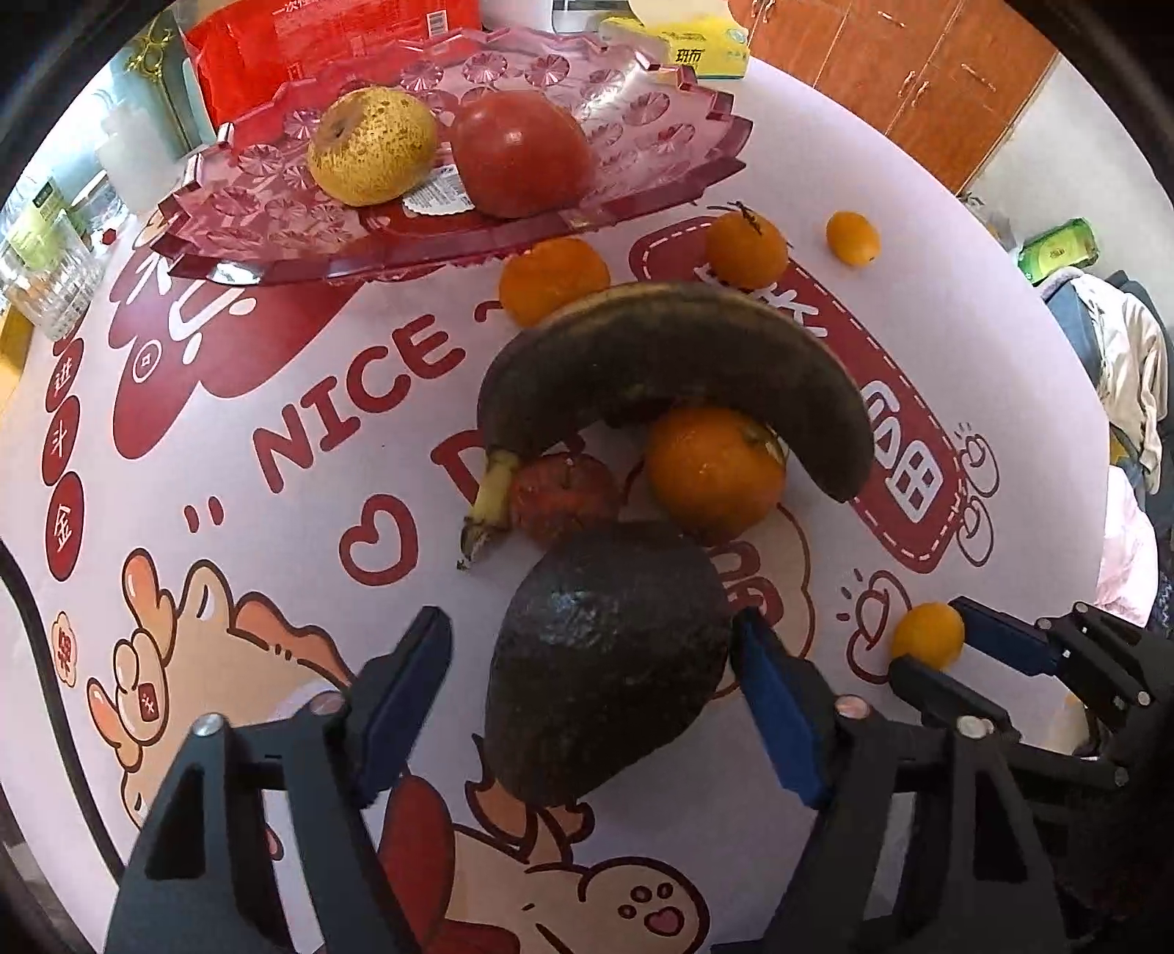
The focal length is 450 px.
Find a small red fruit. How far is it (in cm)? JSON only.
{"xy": [566, 490], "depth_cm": 12.5}
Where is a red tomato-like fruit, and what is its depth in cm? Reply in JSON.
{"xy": [520, 154], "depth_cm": 14.6}
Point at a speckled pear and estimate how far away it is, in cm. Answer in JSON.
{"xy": [371, 143], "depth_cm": 14.1}
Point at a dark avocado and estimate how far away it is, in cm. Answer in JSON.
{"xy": [607, 662], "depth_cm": 8.7}
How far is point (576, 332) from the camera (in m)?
0.109
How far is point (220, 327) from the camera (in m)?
0.159
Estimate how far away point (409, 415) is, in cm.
15.4
